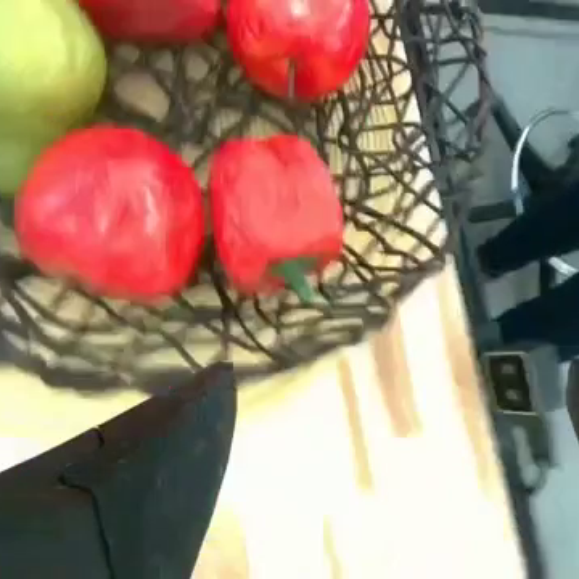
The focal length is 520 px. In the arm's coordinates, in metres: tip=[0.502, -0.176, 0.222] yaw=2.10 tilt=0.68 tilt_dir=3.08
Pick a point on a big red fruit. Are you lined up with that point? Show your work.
Big red fruit: pixel (111, 224)
Going straight down, the gripper lands at: (220, 395)
Error right in the picture: about -0.064 m
Error up in the picture: about 0.073 m
Picture right, in the arm's axes = (cos(yaw), sin(yaw)) = (cos(2.10), sin(2.10)) = (-0.505, 0.863)
Picture up, in the arm's axes = (-sin(yaw), cos(yaw)) = (-0.863, -0.505)
Move = error right * picture right + error up * picture up = -0.064 * (-0.505, 0.863) + 0.073 * (-0.863, -0.505) = (-0.031, -0.092) m
Target = tip + move = (0.502, -0.176) + (-0.031, -0.092) = (0.471, -0.268) m
Length of the move = sqrt((-0.031)^2 + (-0.092)^2) = 0.097 m
Lined up (within 0.02 m)? 0.097 >= 0.02, so no
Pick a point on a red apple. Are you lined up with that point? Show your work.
Red apple: pixel (301, 39)
Going straight down, the gripper lands at: (220, 395)
Error right in the picture: about 0.019 m
Error up in the picture: about 0.183 m
Picture right, in the arm's axes = (cos(yaw), sin(yaw)) = (cos(2.10), sin(2.10)) = (-0.505, 0.863)
Picture up, in the arm's axes = (-sin(yaw), cos(yaw)) = (-0.863, -0.505)
Move = error right * picture right + error up * picture up = 0.019 * (-0.505, 0.863) + 0.183 * (-0.863, -0.505) = (-0.168, -0.076) m
Target = tip + move = (0.502, -0.176) + (-0.168, -0.076) = (0.334, -0.252) m
Length of the move = sqrt((-0.168)^2 + (-0.076)^2) = 0.184 m
Lined up (within 0.02 m)? 0.184 >= 0.02, so no
